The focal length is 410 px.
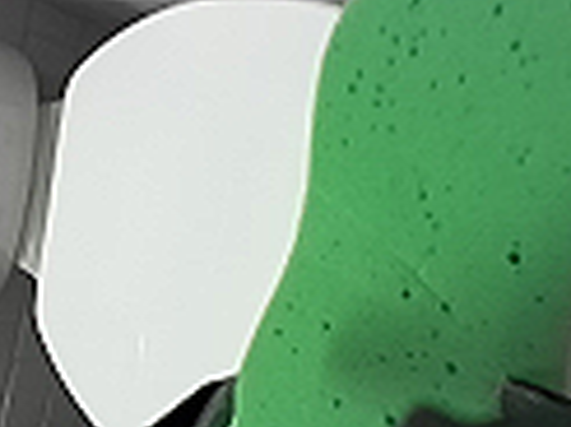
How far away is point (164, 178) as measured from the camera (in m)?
0.301

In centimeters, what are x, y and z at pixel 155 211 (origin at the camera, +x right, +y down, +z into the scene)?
(-9.7, -0.2, 30.5)

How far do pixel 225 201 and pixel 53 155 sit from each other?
273mm

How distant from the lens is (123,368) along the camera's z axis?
0.322 metres

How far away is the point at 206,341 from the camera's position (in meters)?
0.272

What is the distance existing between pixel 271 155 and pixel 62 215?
0.236m

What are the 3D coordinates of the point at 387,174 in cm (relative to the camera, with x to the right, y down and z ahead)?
(3.6, -1.4, 14.4)

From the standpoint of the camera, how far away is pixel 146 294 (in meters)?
0.308

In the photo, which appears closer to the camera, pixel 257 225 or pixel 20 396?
pixel 257 225

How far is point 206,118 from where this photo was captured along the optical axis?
0.923 feet

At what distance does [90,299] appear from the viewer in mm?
346

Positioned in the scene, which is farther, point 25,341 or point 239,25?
point 25,341

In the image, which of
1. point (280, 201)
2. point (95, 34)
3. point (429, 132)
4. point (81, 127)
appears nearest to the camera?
point (429, 132)

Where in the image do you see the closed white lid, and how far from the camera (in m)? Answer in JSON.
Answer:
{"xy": [174, 229], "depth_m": 0.294}

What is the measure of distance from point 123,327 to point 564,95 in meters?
0.320

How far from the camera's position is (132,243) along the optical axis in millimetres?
318

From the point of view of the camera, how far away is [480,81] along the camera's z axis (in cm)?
12.6

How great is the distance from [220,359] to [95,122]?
0.757ft
